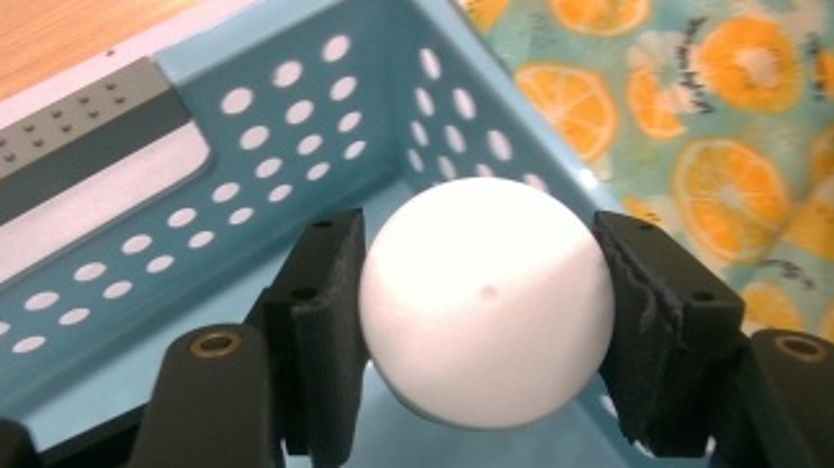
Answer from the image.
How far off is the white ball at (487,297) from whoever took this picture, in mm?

78 mm

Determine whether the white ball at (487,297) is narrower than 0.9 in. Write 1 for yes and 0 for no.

0

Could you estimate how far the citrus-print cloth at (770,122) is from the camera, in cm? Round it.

23 cm

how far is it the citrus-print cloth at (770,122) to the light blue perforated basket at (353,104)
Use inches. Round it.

7 in

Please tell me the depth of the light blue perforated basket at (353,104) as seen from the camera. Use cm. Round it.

17 cm

